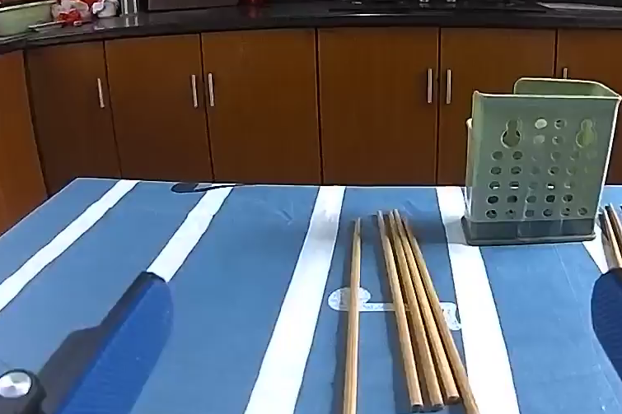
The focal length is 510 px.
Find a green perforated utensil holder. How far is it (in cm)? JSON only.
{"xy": [540, 144], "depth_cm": 42.9}
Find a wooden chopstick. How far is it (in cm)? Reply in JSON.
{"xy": [388, 252], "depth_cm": 44.2}
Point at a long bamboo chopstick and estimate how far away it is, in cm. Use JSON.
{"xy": [352, 311], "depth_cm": 36.1}
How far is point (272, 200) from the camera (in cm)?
54.9
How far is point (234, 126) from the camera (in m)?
1.64
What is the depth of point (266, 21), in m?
1.54
